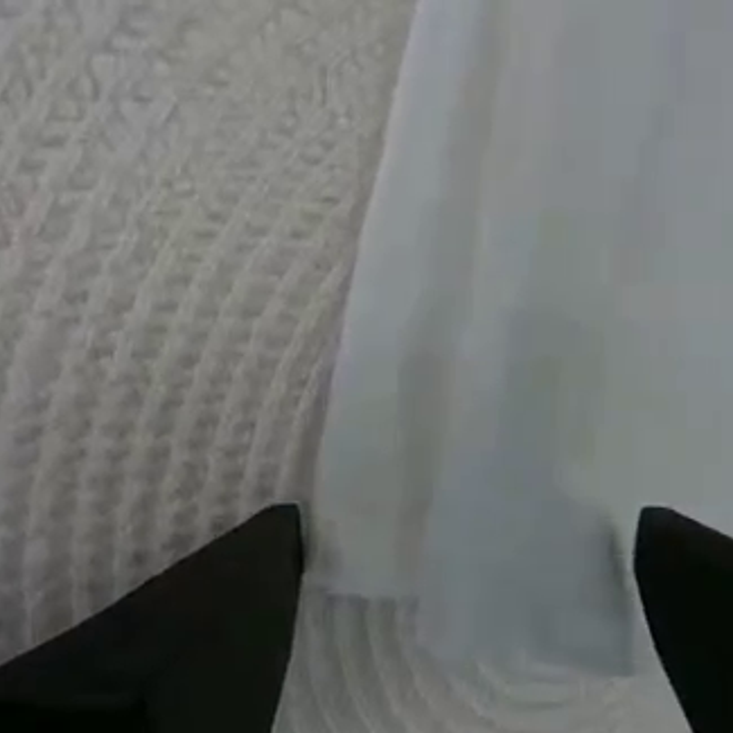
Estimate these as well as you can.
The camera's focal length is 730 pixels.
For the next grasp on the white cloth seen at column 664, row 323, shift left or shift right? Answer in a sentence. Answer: To line up with the white cloth seen at column 664, row 323, the gripper must shift right.
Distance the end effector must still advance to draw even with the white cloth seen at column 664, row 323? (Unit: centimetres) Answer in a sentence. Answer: The remaining forward travel before the fingers are even with the white cloth seen at column 664, row 323 is 4.7 centimetres.
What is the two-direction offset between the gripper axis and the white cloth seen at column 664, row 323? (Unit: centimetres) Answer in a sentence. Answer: It's 4.2 centimetres right and 2.1 centimetres up in the gripper's frame.
